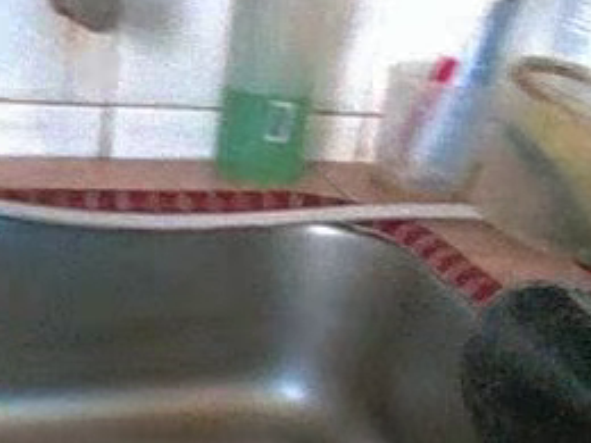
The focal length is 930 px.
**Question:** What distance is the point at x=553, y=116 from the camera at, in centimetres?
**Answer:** The camera is 54.4 cm from the point at x=553, y=116.

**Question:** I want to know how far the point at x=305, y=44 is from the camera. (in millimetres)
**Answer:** The point at x=305, y=44 sits about 591 mm away.

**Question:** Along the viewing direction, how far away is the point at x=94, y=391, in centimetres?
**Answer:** It's about 56.4 cm away.

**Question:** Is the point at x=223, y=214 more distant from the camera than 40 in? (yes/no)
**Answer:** No.

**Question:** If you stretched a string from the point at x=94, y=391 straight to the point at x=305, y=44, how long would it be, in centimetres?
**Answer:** Roughly 25.5 cm.

